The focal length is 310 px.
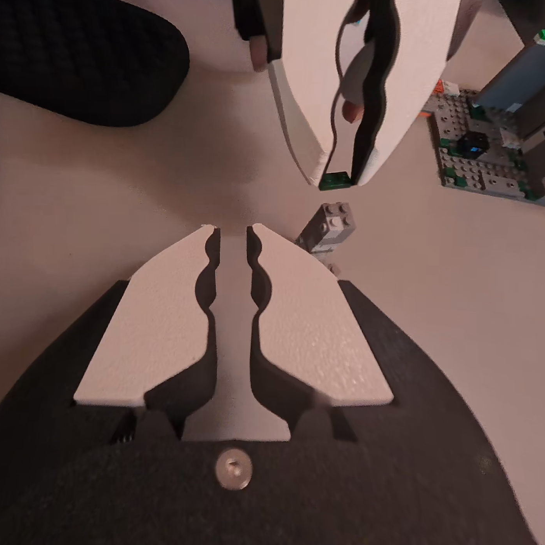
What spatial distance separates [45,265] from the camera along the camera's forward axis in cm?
17.3

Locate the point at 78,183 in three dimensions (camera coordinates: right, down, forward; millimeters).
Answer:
(-134, -61, 195)

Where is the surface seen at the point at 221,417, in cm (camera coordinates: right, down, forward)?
(-2.9, 7.7, 17.3)

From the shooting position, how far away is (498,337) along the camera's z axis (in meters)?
0.24

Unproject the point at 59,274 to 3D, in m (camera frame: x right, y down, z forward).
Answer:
(-0.129, 0.001, 0.174)

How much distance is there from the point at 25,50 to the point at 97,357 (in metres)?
0.27

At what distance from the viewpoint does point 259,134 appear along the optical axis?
0.818 ft

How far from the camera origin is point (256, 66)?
0.469ft

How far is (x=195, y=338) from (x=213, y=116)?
0.22 meters

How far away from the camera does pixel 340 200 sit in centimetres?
24.6

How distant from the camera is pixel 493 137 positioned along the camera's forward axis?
0.31 m

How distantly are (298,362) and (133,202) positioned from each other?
6.98 inches

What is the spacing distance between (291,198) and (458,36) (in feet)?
0.43

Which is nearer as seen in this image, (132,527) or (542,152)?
(132,527)

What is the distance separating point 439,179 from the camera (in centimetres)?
28.0

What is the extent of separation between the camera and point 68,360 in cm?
6.7

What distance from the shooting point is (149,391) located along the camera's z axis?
6.4 centimetres

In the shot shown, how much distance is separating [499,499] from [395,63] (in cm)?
13.4

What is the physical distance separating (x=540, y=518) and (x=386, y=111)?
0.23 meters
